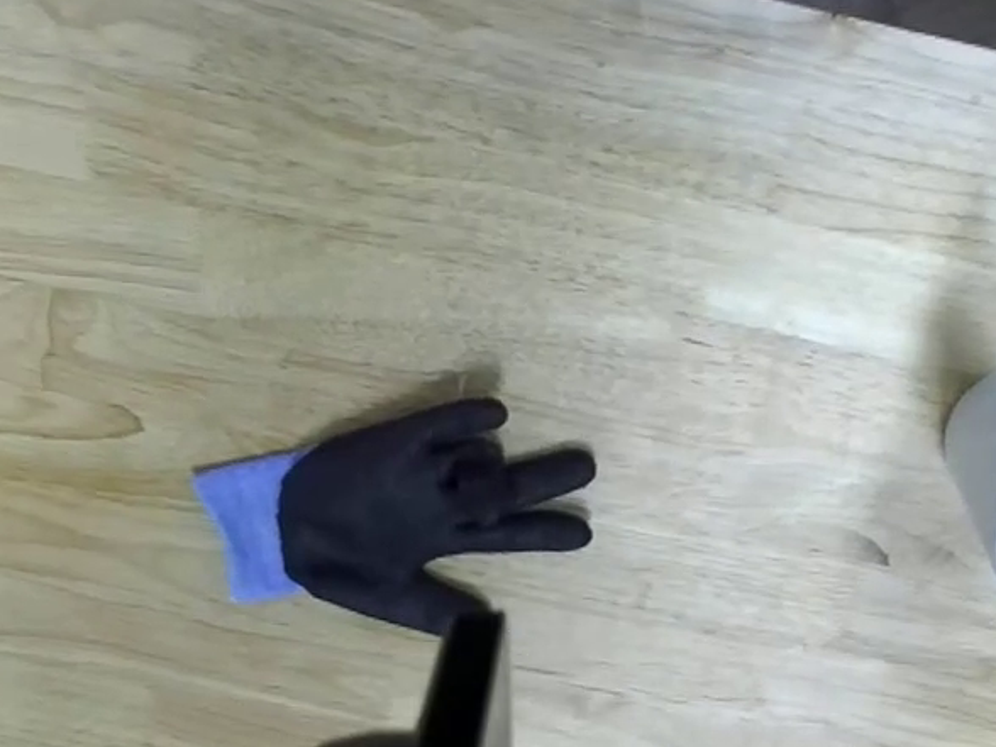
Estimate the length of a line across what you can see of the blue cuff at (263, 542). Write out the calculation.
True size ≈ 7.2 cm
Edge pixels: (247, 459), (275, 597)
Size in the image = √((275 − 247)² + (597 − 459)²) = 141 px
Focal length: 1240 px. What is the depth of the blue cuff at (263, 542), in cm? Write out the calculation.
Depth = focal length × true size ÷ size in the image = 1240 × 7.2 ÷ 141 = 63.3 cm
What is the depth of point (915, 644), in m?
0.635
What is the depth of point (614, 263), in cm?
56.7
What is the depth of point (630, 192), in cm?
55.6
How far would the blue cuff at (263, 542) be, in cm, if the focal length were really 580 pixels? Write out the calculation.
Depth = focal length × true size ÷ size in the image = 580 × 7.2 ÷ 141 = 29.6 cm
